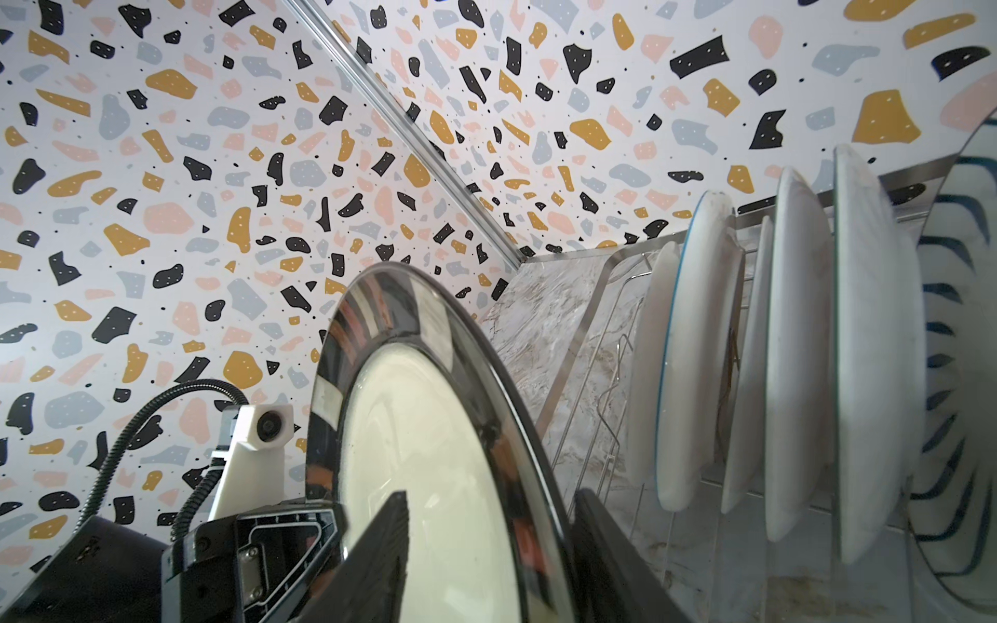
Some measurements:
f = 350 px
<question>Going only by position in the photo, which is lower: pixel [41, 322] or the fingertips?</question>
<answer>The fingertips.</answer>
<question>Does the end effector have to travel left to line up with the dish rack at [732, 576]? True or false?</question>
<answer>False</answer>
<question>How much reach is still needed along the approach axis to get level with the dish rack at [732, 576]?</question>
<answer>Approximately 3.1 in.</answer>
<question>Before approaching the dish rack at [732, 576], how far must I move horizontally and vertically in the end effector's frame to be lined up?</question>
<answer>Right by 6.9 in, down by 7.2 in.</answer>
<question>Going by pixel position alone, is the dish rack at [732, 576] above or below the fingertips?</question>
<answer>Below.</answer>
